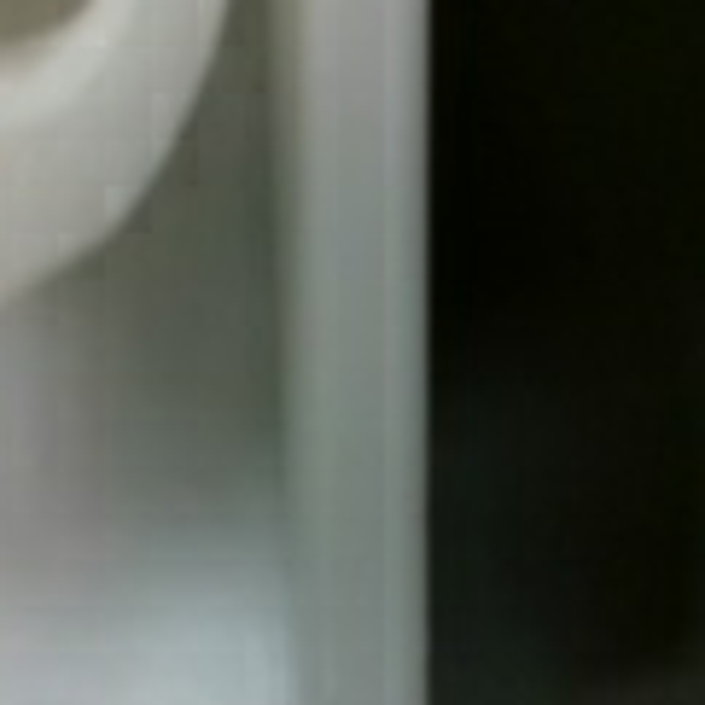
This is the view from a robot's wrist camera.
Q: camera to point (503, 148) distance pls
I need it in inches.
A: 3.8 inches
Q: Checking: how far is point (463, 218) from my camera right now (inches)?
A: 3.8 inches
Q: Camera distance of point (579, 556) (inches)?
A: 4.2 inches
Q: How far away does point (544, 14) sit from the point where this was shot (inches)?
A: 3.7 inches
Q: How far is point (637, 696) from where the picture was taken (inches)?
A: 4.3 inches
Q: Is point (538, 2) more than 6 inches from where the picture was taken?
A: nope
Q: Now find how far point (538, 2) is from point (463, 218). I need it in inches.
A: 0.5 inches
